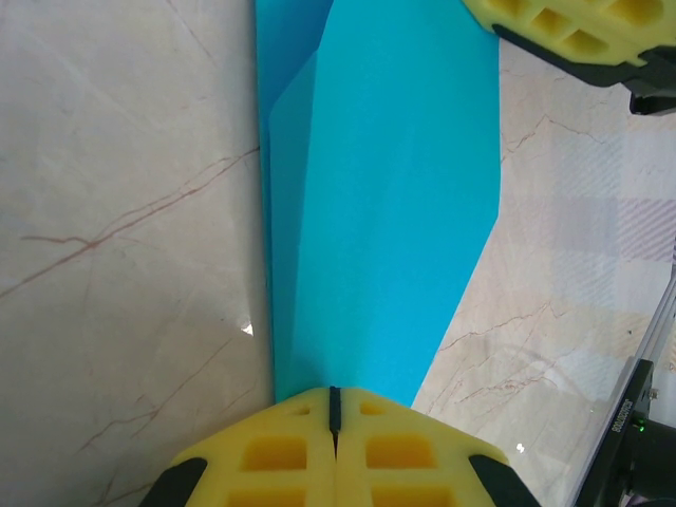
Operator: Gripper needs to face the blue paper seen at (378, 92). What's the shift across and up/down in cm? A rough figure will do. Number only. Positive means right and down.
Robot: (1, -6)
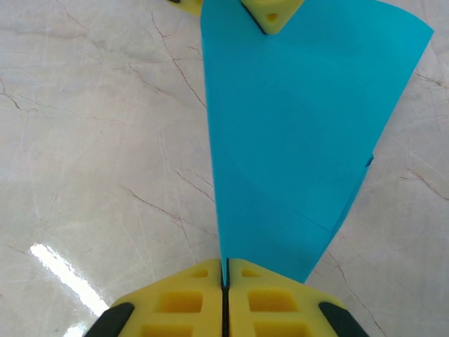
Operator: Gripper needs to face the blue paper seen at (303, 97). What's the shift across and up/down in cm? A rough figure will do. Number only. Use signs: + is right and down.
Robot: (3, -5)
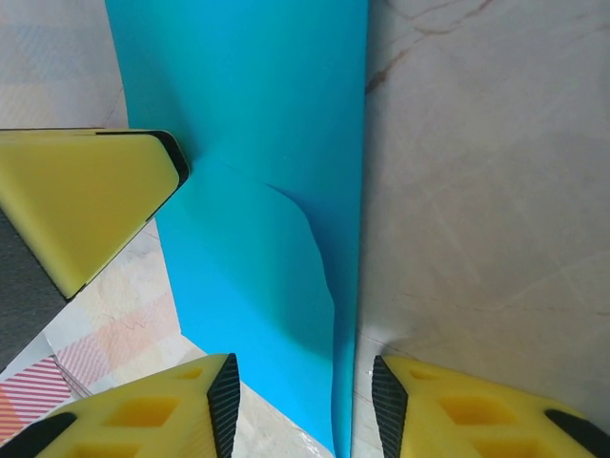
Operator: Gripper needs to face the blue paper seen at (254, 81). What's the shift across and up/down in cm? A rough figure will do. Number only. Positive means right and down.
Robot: (-1, -7)
